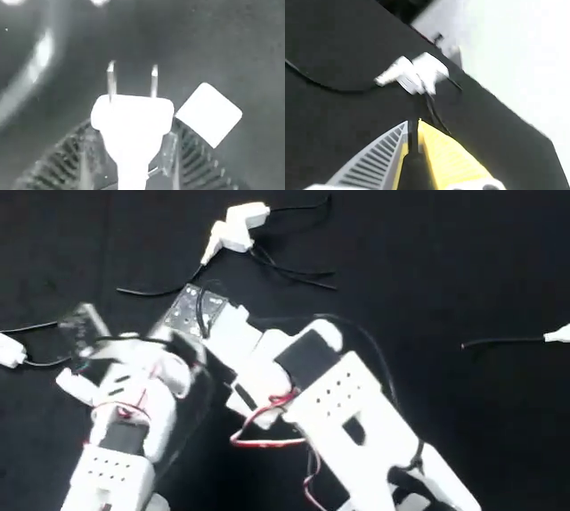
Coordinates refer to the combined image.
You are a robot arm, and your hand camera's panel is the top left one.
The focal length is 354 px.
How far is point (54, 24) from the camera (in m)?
0.223
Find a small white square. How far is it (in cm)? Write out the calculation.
Position in the image: (209, 113)
Edge pixels: (189, 97), (230, 131)
Size in the image = sqrt((230 - 189)**2 + (131 - 97)**2) = 53 px
Actual size ~ 3.7 cm
Depth = focal length * actual size / size in the image = 354 * 3.7 / 53 = 24.7 cm
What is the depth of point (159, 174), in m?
0.248
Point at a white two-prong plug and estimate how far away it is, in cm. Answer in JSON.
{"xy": [132, 127], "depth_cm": 12.3}
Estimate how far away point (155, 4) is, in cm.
22.3
